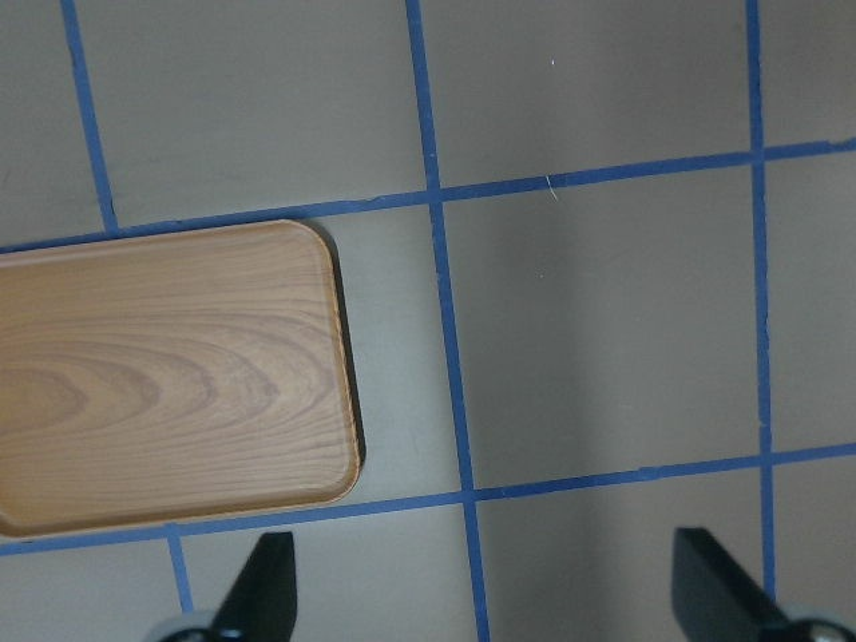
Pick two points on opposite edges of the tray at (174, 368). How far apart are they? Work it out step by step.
Real span ≈ 22.6 cm
Edges: (152, 237), (183, 519)
Span in pixels = √((183 - 152)² + (519 - 237)²) = 284 px
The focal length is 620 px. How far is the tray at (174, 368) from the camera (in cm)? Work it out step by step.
Distance from the camera = focal length × real span / span in pixels = 620 × 22.6 / 284 = 49.3 cm
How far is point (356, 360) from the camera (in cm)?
48.1
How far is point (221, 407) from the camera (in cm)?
48.3
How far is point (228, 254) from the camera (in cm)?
46.3
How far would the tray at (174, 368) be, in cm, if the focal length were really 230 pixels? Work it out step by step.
Distance from the camera = focal length × real span / span in pixels = 230 × 22.6 / 284 = 18.3 cm
